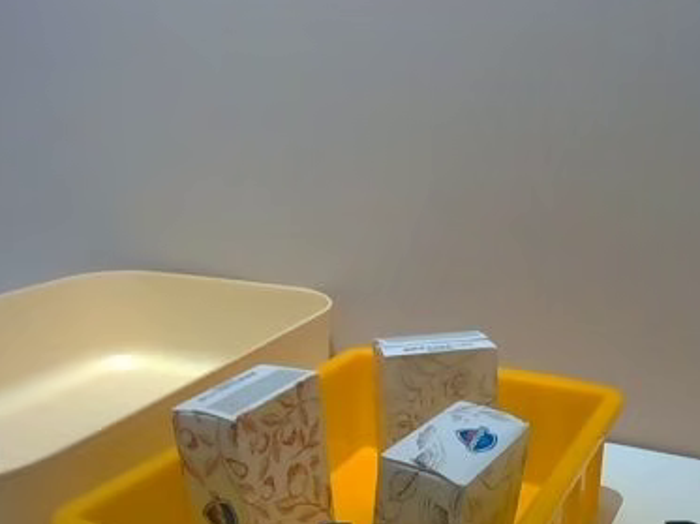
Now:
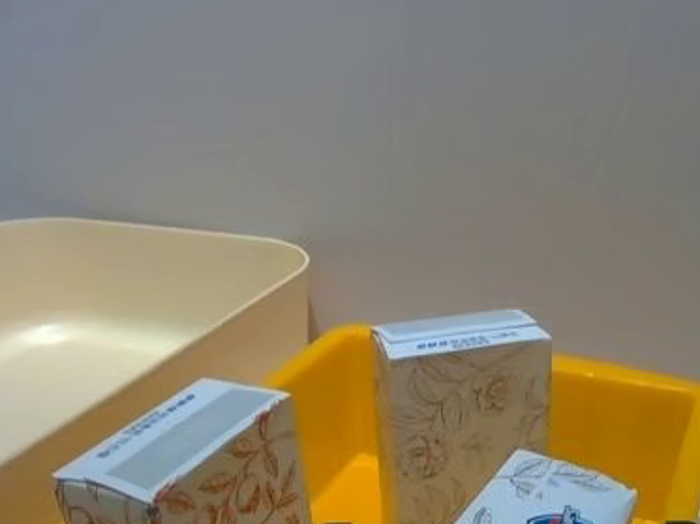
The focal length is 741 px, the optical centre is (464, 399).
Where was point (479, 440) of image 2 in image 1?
hidden
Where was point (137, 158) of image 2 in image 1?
[202, 226]
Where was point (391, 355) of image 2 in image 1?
[385, 354]
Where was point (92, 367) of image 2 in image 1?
[158, 386]
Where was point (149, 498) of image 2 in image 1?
[232, 418]
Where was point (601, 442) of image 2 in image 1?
[541, 431]
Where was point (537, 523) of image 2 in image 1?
[462, 432]
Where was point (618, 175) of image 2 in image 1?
[561, 241]
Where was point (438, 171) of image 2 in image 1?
[430, 238]
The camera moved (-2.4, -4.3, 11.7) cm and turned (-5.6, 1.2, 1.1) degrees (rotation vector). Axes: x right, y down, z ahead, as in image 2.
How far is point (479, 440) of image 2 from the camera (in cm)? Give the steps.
Same point in image 1: hidden, so can't triangulate
Estimated depth ≈ 27.3 cm
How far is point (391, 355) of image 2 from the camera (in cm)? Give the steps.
Same point in image 1: (385, 354)
Lens distortion: small
With the camera's turn undone = (385, 354) rotated by (5.6, -1.2, -1.1) degrees = (367, 282)
Parallax in y = 282 - 355 = -73 px
Pixels from centre = 282 - 399 = -117 px
Depth = (focal length * move down - pixels from centre * move ahead) / parallax = (741 * (-4.3) - (-117) * 11.7) / (-73) = (-3186.3 - (-1368.9)) / (-73) = -1817.4 / (-73) = 24.9 cm
